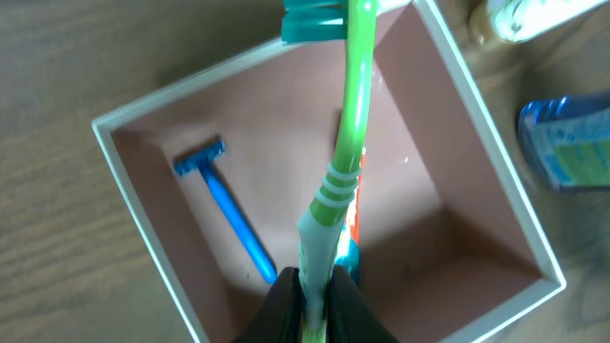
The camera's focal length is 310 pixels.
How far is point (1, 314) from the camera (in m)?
0.224
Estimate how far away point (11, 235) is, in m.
0.227
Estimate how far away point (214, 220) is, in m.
0.239
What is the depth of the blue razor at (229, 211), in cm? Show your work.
Actual span ~ 11.3 cm
Endpoints: (197, 152), (268, 282)
Apparent span = sqrt((268 - 197)**2 + (282 - 152)**2) = 148 px
Distance = focal length * actual span / apparent span = 310 * 11.3 / 148 = 23.7 cm
